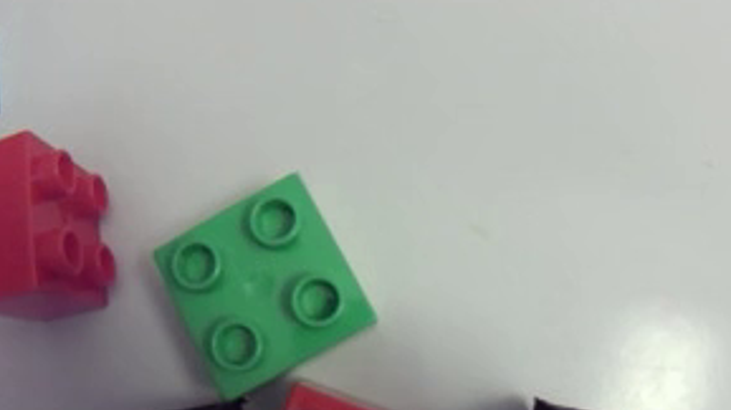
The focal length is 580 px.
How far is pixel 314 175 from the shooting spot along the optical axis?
0.411ft

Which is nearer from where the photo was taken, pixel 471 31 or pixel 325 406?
pixel 325 406

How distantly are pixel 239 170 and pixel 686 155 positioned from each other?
10.7 cm

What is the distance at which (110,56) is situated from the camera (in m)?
0.135

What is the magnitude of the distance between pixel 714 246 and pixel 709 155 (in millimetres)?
24

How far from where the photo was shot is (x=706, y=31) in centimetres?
13.7

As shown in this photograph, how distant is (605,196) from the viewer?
0.124m

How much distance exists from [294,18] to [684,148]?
10.1cm

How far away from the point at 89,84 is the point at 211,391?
82mm

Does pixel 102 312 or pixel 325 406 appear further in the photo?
pixel 102 312

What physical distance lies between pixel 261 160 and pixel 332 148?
16 mm

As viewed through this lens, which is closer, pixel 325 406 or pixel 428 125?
pixel 325 406

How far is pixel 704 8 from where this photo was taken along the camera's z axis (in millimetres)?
139

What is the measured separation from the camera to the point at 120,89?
0.132 m

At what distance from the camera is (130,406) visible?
0.369 feet

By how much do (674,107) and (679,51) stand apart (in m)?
0.018

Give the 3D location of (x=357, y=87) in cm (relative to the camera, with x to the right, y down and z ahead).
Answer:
(-0.2, -2.7, 13.1)

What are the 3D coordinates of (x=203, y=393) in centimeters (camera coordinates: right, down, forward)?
(-3.5, 3.9, 11.4)

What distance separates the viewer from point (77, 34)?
0.451 feet

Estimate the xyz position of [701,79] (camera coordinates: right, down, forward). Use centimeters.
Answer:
(8.8, -3.6, 13.2)

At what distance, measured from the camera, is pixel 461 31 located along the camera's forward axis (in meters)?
0.135
